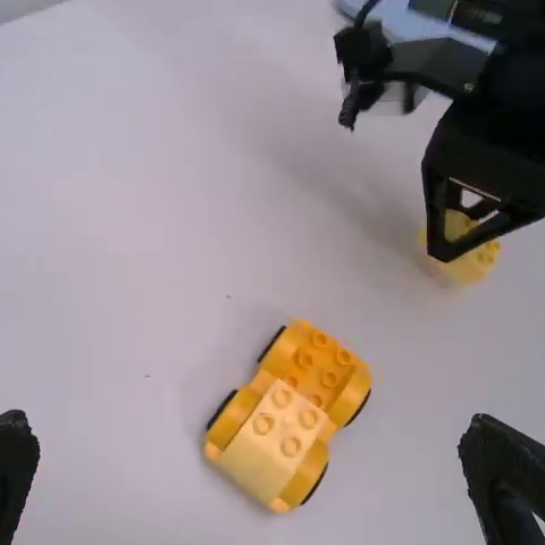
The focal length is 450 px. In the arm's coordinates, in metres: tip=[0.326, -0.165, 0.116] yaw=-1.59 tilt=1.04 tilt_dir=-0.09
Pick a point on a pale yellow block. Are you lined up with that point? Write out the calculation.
Pale yellow block: at (261, 459)
Spot straight below the gripper: (210, 512)
Gap right in the image ≈ 0.022 m
Gap up in the image ≈ 0.019 m
Image right, in the arm's axes = (cos(yaw), sin(yaw)) = (cos(-1.59), sin(-1.59)) = (-0.019, -1.000)
Image up, in the arm's axes = (-sin(yaw), cos(yaw)) = (1.000, -0.019)
Move = gap right * image right + gap up * image up = 0.022 * (-0.019, -1.000) + 0.019 * (1.000, -0.019) = (0.019, -0.022) m
Target = tip + move = (0.326, -0.165) + (0.019, -0.022) = (0.345, -0.187) m
Length of the move = sqrt(0.019^2 + (-0.022)^2) = 0.029 m
Lined up (within 0.02 m)? 0.029 >= 0.02, so no
